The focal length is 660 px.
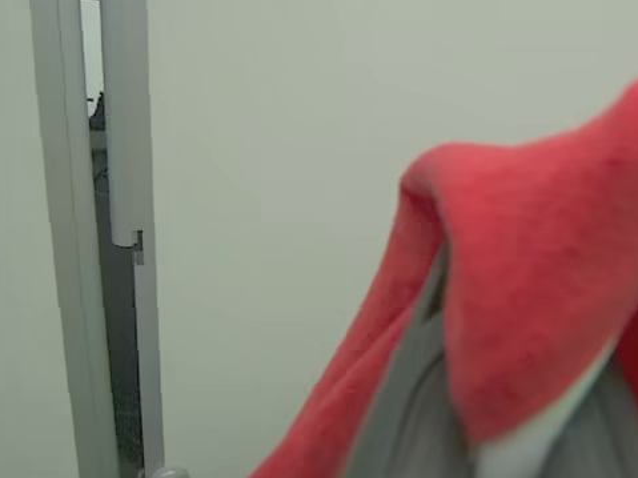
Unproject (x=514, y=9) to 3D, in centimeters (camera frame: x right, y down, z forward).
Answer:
(19.6, -23.9, 63.8)

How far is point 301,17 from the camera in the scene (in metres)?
0.591

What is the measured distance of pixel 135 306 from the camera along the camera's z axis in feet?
2.174

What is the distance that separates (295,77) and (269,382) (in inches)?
12.82

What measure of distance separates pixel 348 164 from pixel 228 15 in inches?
6.94

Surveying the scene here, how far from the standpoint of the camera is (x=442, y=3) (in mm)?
616

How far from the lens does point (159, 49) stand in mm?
577

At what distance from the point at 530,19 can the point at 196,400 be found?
20.50 inches

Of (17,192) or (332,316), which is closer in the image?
(17,192)

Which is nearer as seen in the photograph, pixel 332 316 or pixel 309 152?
pixel 309 152

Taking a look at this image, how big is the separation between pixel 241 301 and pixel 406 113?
24.6 centimetres

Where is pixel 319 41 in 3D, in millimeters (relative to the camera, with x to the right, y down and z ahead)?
(-1, -179, 603)

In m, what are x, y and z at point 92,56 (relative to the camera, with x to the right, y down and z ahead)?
(-0.174, -0.146, 0.572)

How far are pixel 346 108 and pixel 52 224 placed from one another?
0.263 metres

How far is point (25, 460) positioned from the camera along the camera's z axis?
688 mm

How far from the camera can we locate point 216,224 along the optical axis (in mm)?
651

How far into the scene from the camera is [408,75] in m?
0.639

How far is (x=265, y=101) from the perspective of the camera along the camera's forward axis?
61.5cm

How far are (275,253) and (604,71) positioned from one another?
0.422m

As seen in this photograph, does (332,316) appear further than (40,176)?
Yes

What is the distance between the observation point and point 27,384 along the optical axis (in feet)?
2.164
